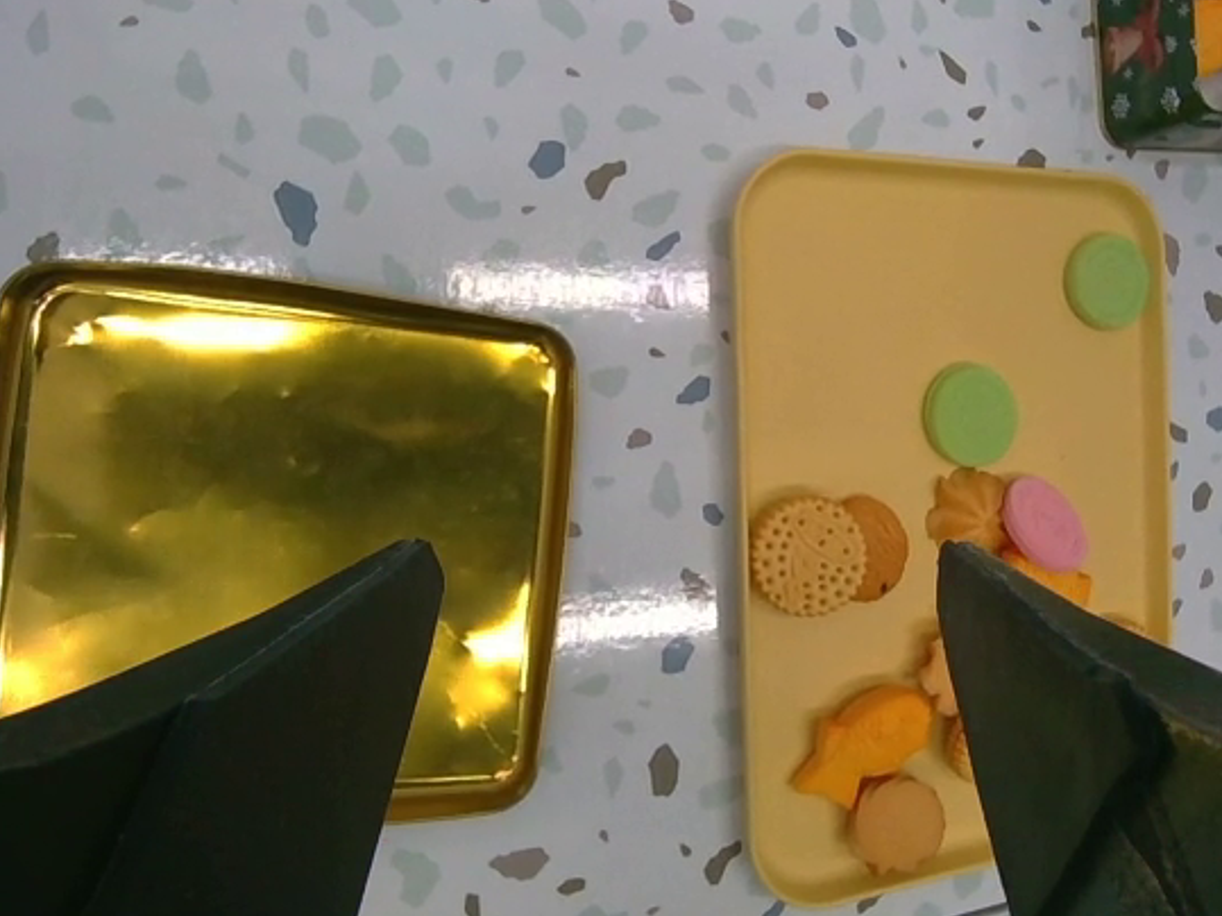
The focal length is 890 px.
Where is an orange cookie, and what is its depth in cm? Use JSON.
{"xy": [887, 549], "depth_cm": 36.9}
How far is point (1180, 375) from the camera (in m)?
0.442
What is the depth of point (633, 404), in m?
0.341
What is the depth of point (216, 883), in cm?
8.2
